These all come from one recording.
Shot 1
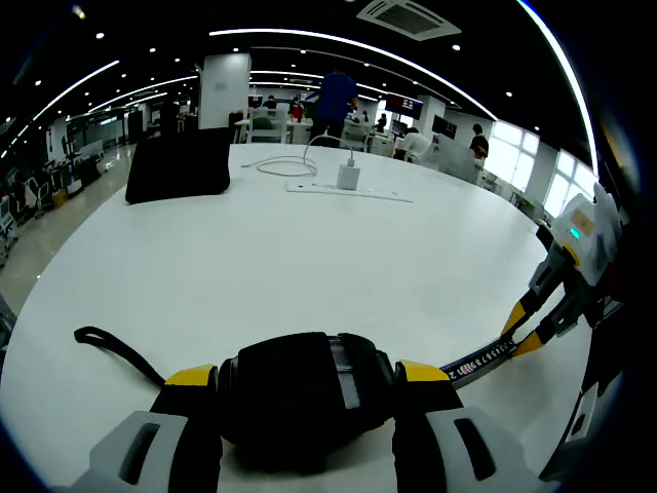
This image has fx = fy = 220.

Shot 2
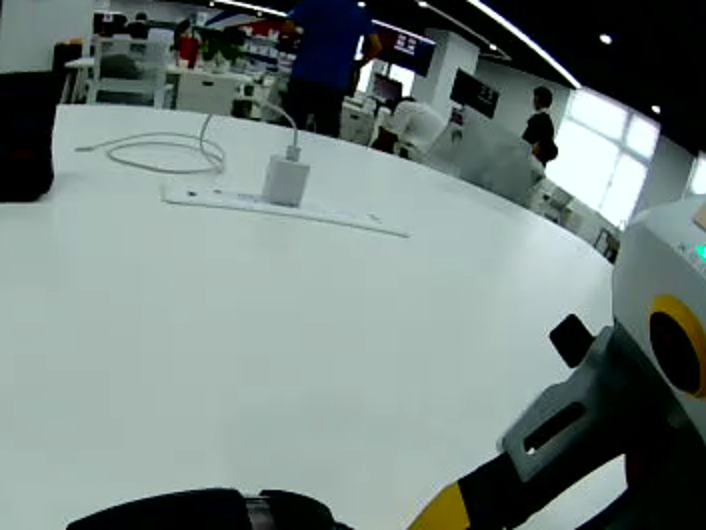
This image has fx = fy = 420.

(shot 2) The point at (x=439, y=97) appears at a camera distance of 235.2 in.
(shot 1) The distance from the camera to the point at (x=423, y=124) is 183.2 in.
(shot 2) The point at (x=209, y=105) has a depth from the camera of 117.8 in.
